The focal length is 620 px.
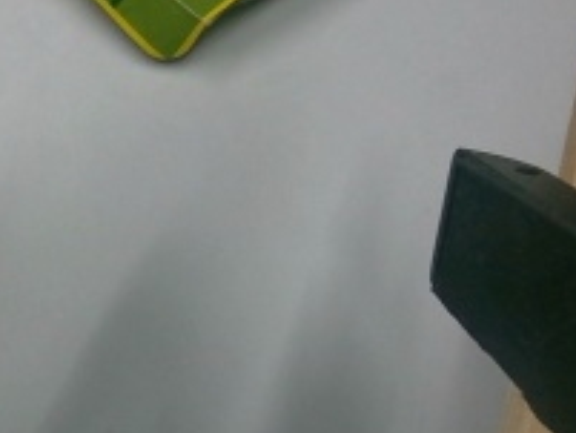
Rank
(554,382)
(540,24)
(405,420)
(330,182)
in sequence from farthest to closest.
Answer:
(540,24) → (330,182) → (405,420) → (554,382)

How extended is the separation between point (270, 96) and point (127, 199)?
0.149 feet

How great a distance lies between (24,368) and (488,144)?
0.379 ft

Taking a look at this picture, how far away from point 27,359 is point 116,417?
21 millimetres

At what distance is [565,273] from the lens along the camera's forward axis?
0.086 metres

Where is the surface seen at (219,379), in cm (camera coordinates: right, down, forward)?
(-1.3, 3.1, 11.9)

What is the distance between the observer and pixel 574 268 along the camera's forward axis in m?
0.085

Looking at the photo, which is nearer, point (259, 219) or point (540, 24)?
point (259, 219)

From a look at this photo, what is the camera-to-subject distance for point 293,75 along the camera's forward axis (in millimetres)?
160

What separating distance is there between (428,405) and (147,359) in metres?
0.053

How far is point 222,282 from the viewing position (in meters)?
0.129

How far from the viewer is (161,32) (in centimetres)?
15.2

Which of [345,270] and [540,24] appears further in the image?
[540,24]

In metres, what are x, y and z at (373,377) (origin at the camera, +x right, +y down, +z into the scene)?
(0.016, 0.031, 0.124)

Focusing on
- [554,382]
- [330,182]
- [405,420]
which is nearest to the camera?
[554,382]

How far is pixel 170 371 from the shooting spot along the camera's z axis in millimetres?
118

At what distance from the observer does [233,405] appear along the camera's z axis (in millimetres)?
117

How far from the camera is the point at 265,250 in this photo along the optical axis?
13.4 centimetres

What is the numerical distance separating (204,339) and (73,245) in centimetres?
3.5

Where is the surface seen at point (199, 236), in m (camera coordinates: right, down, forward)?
(-0.019, 0.004, 0.134)

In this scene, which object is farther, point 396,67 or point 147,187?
point 396,67

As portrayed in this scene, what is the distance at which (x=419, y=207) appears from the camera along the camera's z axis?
0.477ft

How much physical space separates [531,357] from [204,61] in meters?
0.104
